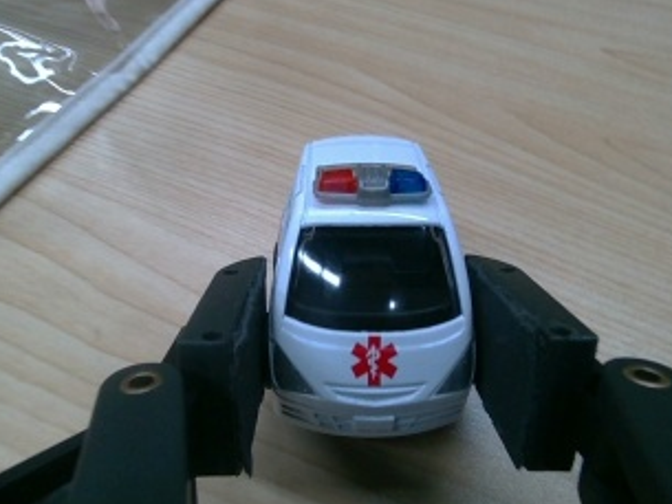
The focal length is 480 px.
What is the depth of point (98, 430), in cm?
5.6
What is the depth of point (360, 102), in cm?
17.6
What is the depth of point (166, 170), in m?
0.16
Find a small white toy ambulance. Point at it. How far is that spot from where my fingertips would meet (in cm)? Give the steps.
Where the fingertips would meet: pixel (362, 296), depth ≈ 11.2 cm
Small white toy ambulance: pixel (371, 269), depth ≈ 8.4 cm
Forward = object depth - fingertip depth = 8.4 - 11.2 = -2.8 cm
Right of the fingertips ≈ -0.1 cm
Down from the fingertips ≈ -0.7 cm
Straight-line distance = √(forward² + right² + down²) = √((-2.8)² + (-0.1)² + (-0.7)²) = 2.9 cm
